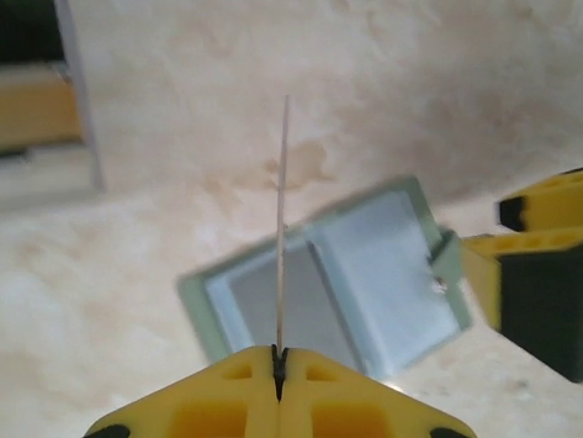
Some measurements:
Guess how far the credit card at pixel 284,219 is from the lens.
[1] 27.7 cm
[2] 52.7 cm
[1]
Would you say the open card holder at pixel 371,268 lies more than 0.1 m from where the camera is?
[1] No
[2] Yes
[2]
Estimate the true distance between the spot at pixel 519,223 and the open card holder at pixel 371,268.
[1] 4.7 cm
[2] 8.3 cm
[2]
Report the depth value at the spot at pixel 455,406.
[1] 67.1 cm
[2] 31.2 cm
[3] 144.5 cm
[2]
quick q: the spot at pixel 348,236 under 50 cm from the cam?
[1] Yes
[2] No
[1]
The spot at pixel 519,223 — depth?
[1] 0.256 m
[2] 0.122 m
[1]
